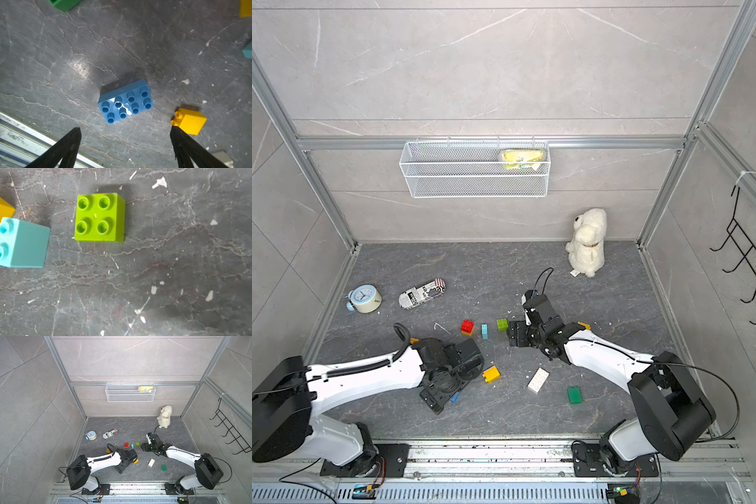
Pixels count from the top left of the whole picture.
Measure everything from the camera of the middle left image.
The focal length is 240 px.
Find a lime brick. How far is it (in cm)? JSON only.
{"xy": [100, 217], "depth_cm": 16.7}
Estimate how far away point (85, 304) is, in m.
0.18
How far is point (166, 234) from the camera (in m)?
0.17
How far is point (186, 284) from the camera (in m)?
0.16
